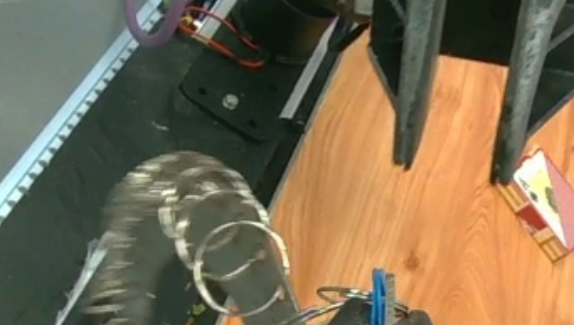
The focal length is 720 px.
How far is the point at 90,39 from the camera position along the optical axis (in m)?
0.515

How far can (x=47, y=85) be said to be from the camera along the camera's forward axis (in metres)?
0.485

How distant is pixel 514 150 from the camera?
0.554 ft

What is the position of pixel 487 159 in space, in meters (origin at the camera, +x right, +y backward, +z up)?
(0.180, -0.634, 0.004)

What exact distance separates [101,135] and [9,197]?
6.8 cm

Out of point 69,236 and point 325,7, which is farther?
point 325,7

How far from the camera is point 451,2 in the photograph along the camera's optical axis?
0.231m

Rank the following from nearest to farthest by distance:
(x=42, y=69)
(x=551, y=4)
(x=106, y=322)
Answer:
(x=551, y=4) → (x=106, y=322) → (x=42, y=69)

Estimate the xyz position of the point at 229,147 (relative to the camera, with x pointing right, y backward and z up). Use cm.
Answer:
(-3.7, -51.8, 1.0)

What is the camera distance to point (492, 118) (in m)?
0.664

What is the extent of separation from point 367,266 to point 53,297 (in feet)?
0.697

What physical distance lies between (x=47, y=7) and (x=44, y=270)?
0.183 m

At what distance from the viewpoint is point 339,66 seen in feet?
1.988

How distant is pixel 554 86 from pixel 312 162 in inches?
13.48

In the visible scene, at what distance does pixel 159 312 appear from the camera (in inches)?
17.61

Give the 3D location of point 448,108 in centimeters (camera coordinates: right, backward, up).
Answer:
(14.6, -64.2, 4.9)

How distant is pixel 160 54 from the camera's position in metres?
0.529

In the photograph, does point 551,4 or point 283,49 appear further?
point 283,49

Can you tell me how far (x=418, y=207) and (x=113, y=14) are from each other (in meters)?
0.262

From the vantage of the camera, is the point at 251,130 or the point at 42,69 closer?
the point at 42,69

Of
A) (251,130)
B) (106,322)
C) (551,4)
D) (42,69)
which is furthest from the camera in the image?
(251,130)

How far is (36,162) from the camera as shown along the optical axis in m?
0.456
